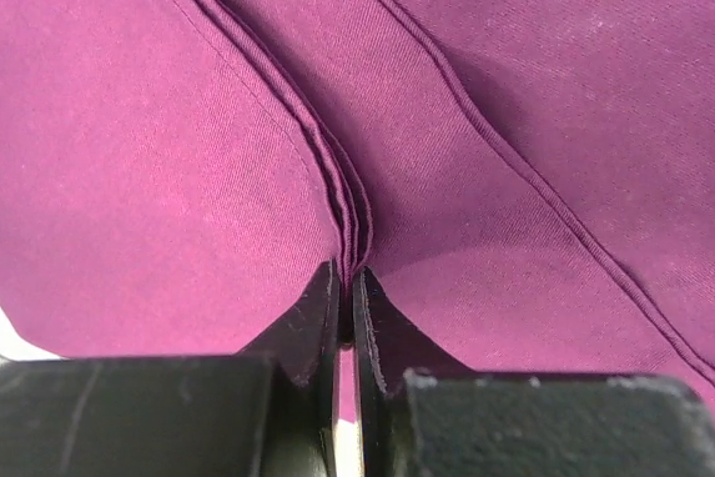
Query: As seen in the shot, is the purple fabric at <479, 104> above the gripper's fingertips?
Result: yes
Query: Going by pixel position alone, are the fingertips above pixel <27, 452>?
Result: yes
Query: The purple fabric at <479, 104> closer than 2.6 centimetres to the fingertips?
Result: no
